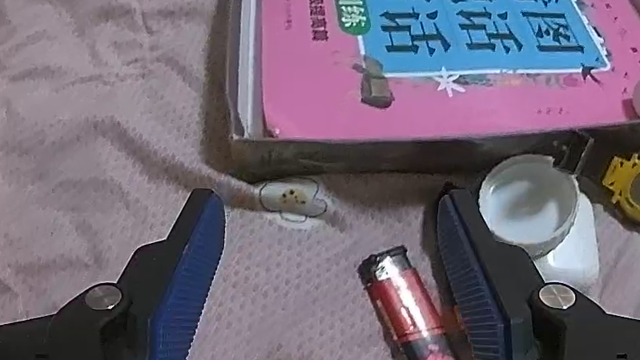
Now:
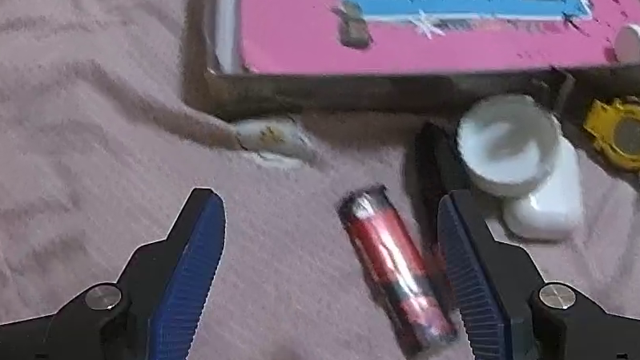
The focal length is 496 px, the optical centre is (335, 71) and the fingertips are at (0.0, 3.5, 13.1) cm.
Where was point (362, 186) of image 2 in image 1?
[382, 247]
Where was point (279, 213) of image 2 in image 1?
[300, 274]
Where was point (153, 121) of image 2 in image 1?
[174, 181]
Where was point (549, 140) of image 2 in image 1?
[568, 200]
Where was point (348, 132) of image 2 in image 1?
[370, 193]
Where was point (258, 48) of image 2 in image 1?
[279, 106]
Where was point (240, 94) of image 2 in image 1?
[263, 157]
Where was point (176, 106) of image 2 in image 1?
[197, 166]
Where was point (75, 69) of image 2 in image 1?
[95, 125]
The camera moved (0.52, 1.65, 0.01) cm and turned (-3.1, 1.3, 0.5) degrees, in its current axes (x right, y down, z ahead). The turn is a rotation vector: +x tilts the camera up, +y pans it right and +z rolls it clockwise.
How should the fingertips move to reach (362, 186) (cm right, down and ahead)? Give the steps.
Match in image 1: (382, 247)
Lens distortion: too large to triangulate
Estimated depth ≈ 22.8 cm
Right of the camera = (x − centre x) × depth ÷ focal length = (362 − 335) × 22.8 ÷ 496 = 1.2 cm
Down from the camera = (y − centre y) × depth ÷ focal length = (186 − 71) × 22.8 ÷ 496 = 5.3 cm
Offset = (right, down, depth) − fingertips = (1.2, 5.3, 22.8) − (0.0, 3.5, 13.1) = (1.2, 1.8, 9.7) cm
Between the fingers? no
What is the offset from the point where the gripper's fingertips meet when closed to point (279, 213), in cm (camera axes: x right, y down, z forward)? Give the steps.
Match in image 1: (300, 274)
Lens distortion: too large to triangulate
Estimated depth ≈ 20.9 cm
Right of the camera ≈ -2.5 cm
Down from the camera ≈ 6.2 cm
Offset = (right, down, depth) − fingertips = (-2.5, 6.2, 20.9) − (0.0, 3.5, 13.1) = (-2.5, 2.7, 7.8) cm
Between the fingers? no
